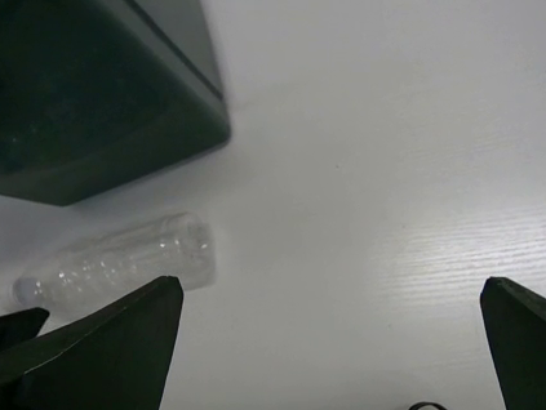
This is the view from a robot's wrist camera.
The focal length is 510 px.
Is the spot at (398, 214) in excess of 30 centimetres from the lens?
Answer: yes
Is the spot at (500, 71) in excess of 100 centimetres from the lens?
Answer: no
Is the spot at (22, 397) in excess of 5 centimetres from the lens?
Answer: yes
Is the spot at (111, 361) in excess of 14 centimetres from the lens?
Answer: no
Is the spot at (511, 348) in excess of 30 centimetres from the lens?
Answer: no
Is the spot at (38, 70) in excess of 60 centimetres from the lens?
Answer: no
